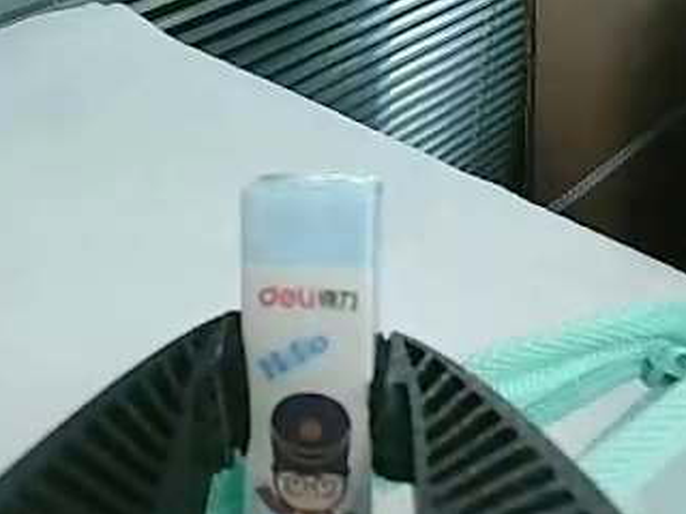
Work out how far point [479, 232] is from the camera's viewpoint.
514 mm
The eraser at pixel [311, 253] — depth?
133 mm
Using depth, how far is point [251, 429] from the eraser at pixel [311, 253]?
26 mm
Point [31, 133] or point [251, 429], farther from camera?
point [31, 133]
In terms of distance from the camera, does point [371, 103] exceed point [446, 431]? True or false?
true
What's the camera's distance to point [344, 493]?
138 mm
